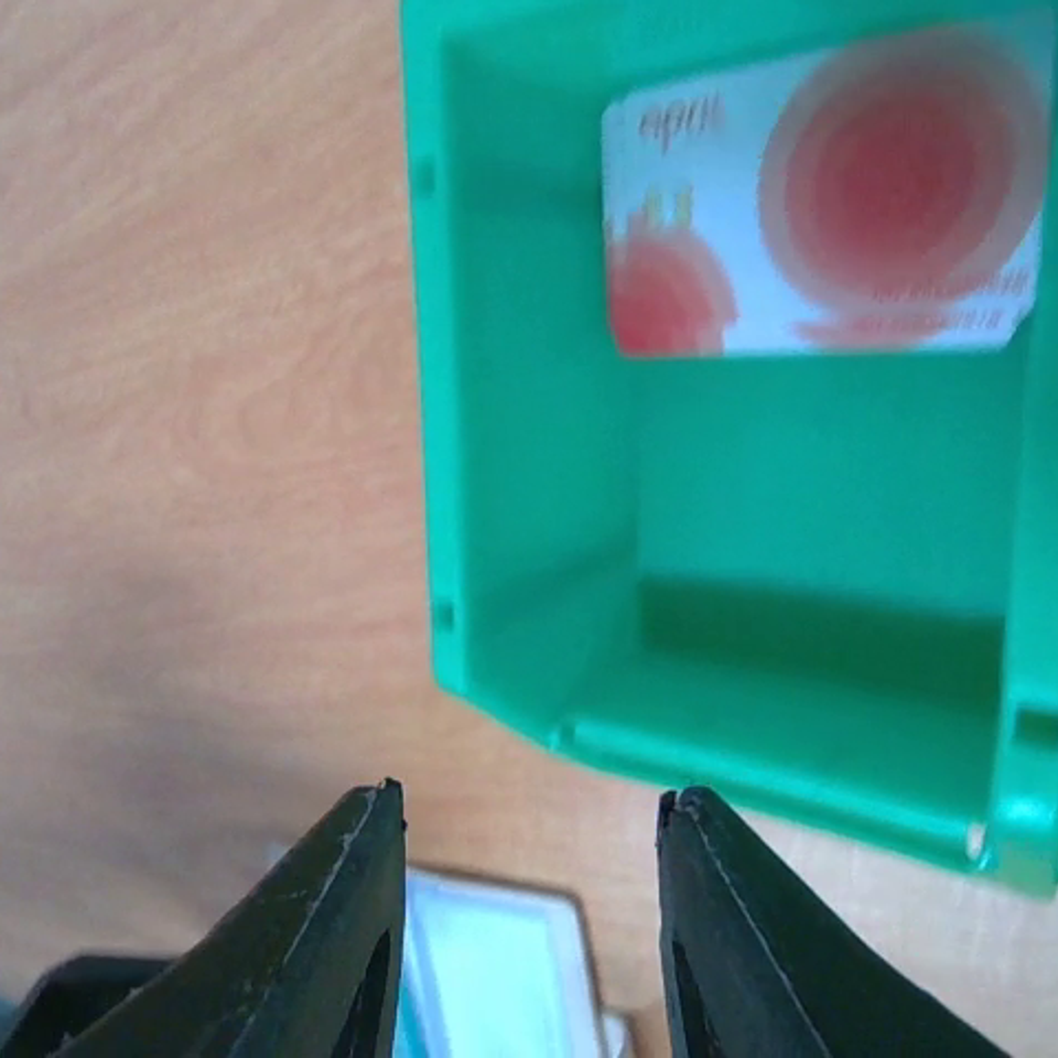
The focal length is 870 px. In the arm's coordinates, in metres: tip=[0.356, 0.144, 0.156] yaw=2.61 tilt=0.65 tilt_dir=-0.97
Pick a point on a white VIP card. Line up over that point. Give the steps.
White VIP card: at (827, 199)
Spot straight below the gripper: (865, 570)
Gap right in the picture ~ -0.006 m
Gap up in the picture ~ 0.082 m
Picture right, in the arm's axes = (cos(yaw), sin(yaw)) = (cos(2.61), sin(2.61)) = (-0.862, 0.507)
Picture up, in the arm's axes = (-sin(yaw), cos(yaw)) = (-0.507, -0.862)
Move = gap right * picture right + gap up * picture up = -0.006 * (-0.862, 0.507) + 0.082 * (-0.507, -0.862) = (-0.036, -0.074) m
Target = tip + move = (0.356, 0.144) + (-0.036, -0.074) = (0.320, 0.070) m
Length of the move = sqrt((-0.036)**2 + (-0.074)**2) = 0.082 m
Lined up already (within 0.02 m)? 0.082 >= 0.02, so no
